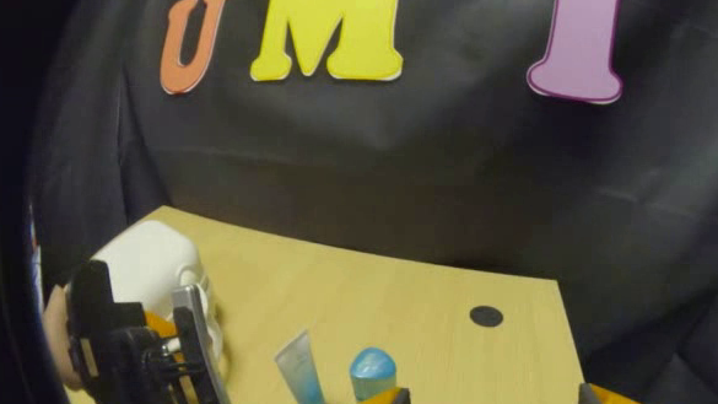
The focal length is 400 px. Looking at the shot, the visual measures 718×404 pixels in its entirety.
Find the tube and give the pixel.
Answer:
[300, 377]

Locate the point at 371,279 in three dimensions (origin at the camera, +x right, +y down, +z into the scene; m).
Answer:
(0.019, 0.165, 0.724)

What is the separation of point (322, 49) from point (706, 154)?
78.0 centimetres

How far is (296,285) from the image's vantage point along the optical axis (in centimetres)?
69.9

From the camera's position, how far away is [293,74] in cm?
72.9

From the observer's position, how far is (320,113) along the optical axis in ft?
2.379

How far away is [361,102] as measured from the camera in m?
0.690

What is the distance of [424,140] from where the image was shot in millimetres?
675

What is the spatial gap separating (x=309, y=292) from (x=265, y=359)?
193 mm

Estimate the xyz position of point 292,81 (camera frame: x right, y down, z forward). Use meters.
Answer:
(-0.147, -0.265, 0.734)

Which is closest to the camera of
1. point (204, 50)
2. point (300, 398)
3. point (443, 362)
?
point (300, 398)

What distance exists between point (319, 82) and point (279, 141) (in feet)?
0.522

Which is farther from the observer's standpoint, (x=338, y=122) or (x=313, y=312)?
(x=338, y=122)

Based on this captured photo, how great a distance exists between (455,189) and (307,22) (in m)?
0.475

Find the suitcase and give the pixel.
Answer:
(151,264)

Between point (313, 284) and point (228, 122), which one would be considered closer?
point (313, 284)

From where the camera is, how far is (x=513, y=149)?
0.631 m

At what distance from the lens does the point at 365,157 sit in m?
0.724

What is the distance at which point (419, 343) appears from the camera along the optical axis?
0.542m
